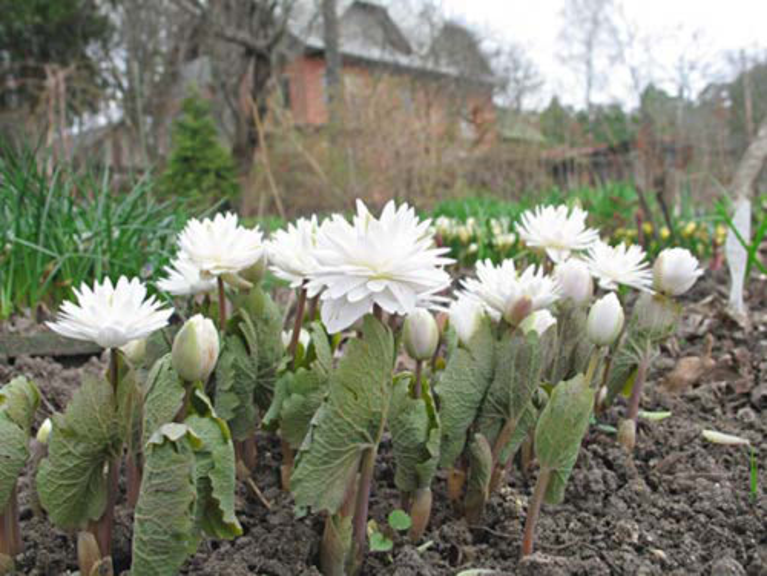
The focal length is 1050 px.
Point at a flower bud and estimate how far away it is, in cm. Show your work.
Pixel: (195, 349)
Edge pixels: (190, 381), (201, 315)
Span in pixels = √((201 − 190)² + (381 − 315)²) = 67 px
True span ≈ 2.5 cm
Depth = focal length × true span ÷ span in pixels = 1050 × 2.5 ÷ 67 = 39.2 cm
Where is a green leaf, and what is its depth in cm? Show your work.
Pixel: (347, 420)
Edge pixels: (312, 507), (384, 326)
Span in pixels = √((384 − 312)² + (507 − 326)²) = 195 px
True span ≈ 7.3 cm
Depth = focal length × true span ÷ span in pixels = 1050 × 7.3 ÷ 195 = 39.3 cm
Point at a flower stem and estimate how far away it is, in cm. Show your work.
Pixel: (534, 512)
Edge pixels: (523, 556), (545, 469)
Span in pixels = √((545 − 523)² + (556 − 469)²) = 90 px
True span ≈ 3.6 cm
Depth = focal length × true span ÷ span in pixels = 1050 × 3.6 ÷ 90 = 42.0 cm
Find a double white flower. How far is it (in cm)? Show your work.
Pixel: (376, 264)
Edge pixels: (307, 288), (448, 249)
Span in pixels = √((448 − 307)² + (288 − 249)²) = 146 px
True span ≈ 5.3 cm
Depth = focal length × true span ÷ span in pixels = 1050 × 5.3 ÷ 146 = 38.1 cm
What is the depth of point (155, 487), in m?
0.36
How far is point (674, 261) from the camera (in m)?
0.49
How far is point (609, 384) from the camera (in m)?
0.55
